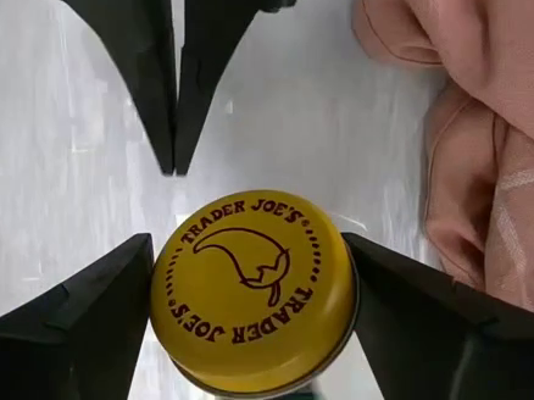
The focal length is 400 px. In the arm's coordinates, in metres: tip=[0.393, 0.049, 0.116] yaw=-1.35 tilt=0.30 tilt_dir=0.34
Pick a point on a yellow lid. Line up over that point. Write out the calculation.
Yellow lid: pixel (254, 283)
Spot straight below the gripper: (251, 248)
Error right in the picture ≈ -0.001 m
Error up in the picture ≈ -0.001 m
Picture right, in the arm's axes = (cos(yaw), sin(yaw)) = (cos(-1.35), sin(-1.35)) = (0.219, -0.976)
Picture up, in the arm's axes = (-sin(yaw), cos(yaw)) = (0.976, 0.219)
Move = error right × picture right + error up × picture up = -0.001 × (0.219, -0.976) + (-0.001) × (0.976, 0.219) = (-0.001, 0.001) m
New position = tip + move = (0.393, 0.049) + (-0.001, 0.001) = (0.392, 0.050) m
Length of the move = √((-0.001)² + 0.001²) = 0.001 m
Lined up before moving (within 0.02 m)? 0.001 < 0.02, so yes
